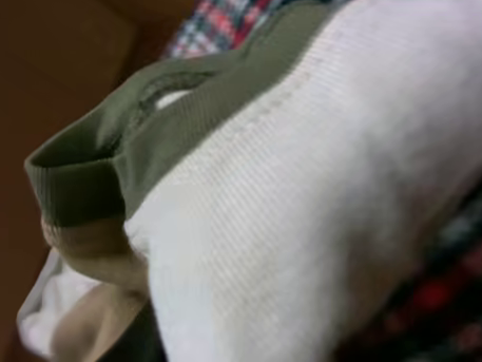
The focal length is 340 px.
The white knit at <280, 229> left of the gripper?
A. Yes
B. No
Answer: B
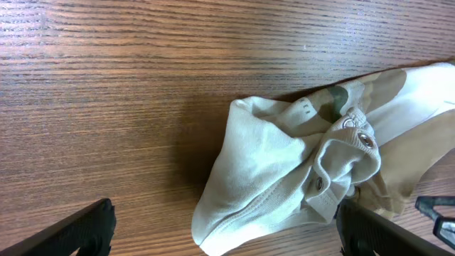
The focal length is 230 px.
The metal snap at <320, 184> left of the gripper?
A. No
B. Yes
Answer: A
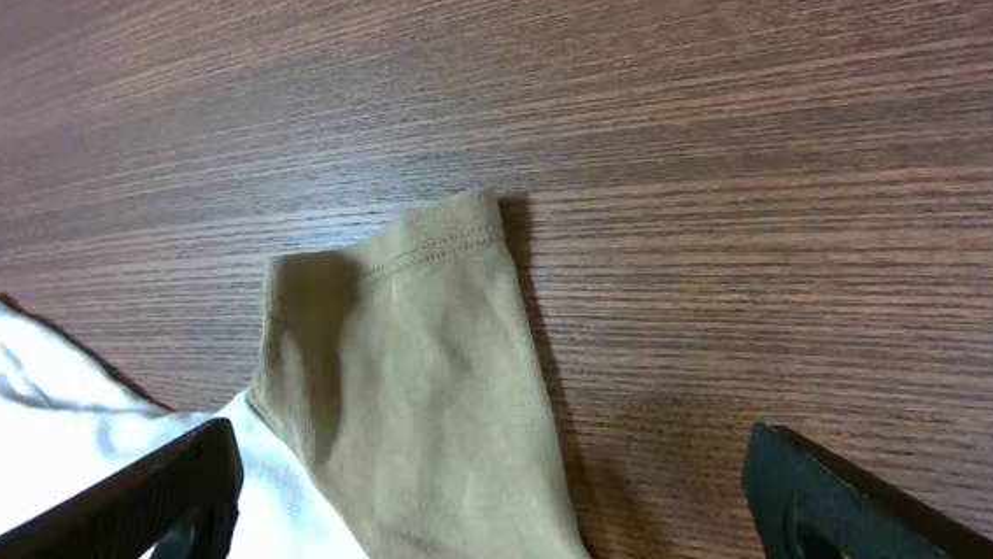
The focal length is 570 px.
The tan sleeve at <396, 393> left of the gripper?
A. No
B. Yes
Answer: B
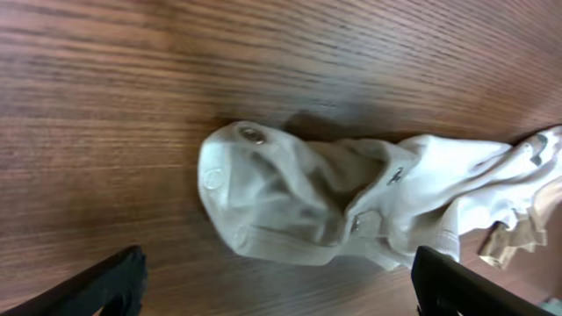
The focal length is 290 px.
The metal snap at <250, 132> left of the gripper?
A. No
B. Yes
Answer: B
